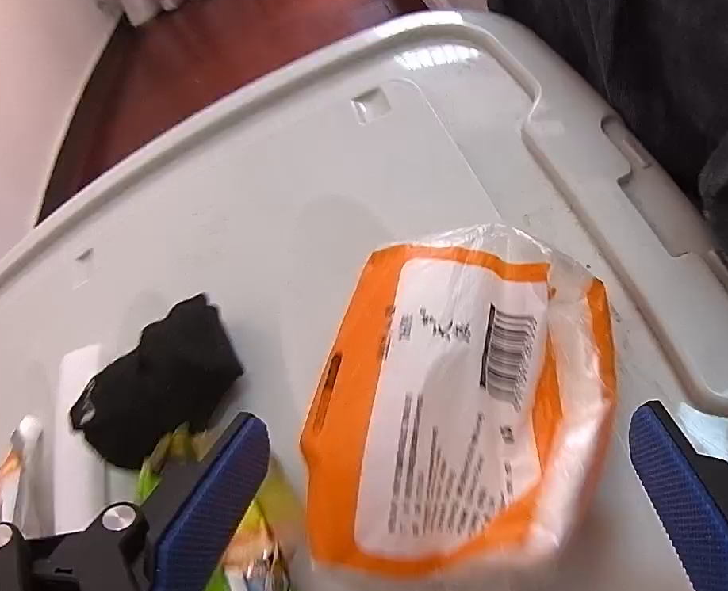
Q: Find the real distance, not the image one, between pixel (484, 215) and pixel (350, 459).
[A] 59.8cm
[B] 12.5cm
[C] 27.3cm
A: B
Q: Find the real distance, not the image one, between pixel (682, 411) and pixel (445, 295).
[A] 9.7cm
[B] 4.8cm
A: A
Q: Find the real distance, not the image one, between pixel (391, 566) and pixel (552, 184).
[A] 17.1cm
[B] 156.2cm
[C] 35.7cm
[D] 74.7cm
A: A
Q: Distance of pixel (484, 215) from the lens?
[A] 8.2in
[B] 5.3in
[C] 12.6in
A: A
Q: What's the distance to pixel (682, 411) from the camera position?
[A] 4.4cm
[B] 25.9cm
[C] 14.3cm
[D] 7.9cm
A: C
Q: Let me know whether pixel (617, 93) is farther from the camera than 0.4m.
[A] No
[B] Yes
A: A
